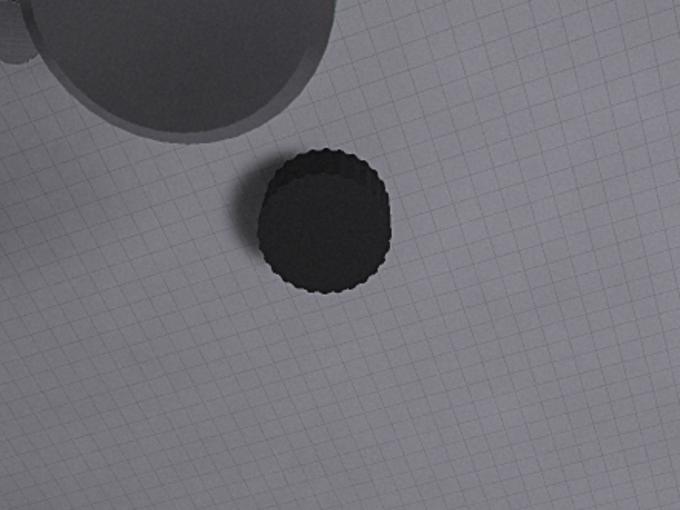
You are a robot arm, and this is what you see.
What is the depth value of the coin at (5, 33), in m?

0.300 metres

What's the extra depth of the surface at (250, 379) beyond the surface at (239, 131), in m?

0.175 metres

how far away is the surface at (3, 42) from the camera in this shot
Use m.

0.302 metres

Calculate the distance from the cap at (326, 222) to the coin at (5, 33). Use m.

0.129 metres

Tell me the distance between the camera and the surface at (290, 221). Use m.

0.305 metres

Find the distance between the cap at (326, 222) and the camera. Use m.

0.305 metres

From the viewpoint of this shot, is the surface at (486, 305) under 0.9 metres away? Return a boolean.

True

